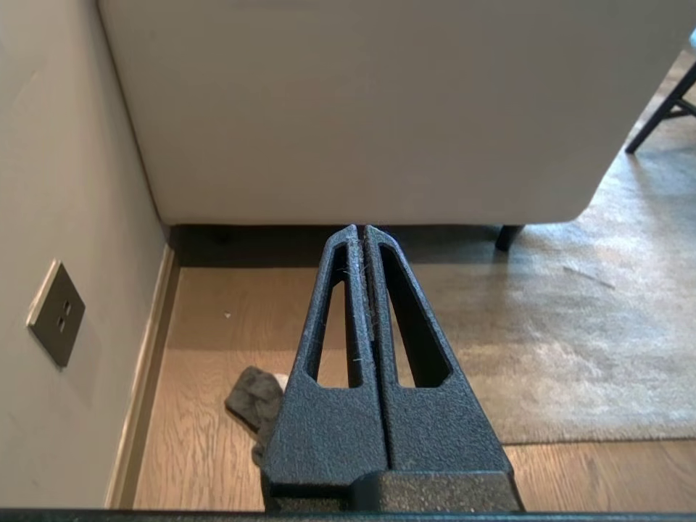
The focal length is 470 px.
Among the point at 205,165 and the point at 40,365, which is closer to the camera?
the point at 40,365

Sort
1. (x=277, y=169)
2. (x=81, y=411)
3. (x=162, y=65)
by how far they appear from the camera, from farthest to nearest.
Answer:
(x=277, y=169) → (x=162, y=65) → (x=81, y=411)

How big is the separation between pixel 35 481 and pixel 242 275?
602 millimetres

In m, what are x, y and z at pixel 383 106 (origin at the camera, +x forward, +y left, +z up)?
(0.754, -0.055, 0.243)

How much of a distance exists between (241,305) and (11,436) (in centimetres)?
56.4

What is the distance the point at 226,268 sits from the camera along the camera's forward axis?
103.0 cm

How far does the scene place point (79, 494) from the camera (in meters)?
0.556

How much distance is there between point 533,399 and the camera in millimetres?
880

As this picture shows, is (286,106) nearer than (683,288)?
Yes

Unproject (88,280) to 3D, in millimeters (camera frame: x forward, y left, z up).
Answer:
(573, 327, -25)

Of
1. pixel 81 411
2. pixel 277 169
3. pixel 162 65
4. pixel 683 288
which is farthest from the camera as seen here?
pixel 683 288

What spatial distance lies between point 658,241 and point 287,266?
0.914 m

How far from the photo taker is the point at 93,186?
59.3 cm

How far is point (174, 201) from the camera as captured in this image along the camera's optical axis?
85.2 centimetres

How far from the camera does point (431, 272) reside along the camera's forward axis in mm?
1063

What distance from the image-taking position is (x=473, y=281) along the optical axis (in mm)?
1056

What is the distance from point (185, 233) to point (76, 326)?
0.565 metres

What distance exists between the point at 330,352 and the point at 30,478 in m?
0.542

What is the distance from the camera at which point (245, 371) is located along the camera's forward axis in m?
0.835

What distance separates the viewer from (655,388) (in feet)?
3.016

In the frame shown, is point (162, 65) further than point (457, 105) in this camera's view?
No

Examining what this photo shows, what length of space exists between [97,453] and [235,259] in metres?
0.521

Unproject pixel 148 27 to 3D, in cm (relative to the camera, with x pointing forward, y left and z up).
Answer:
(62.4, 26.8, 31.5)
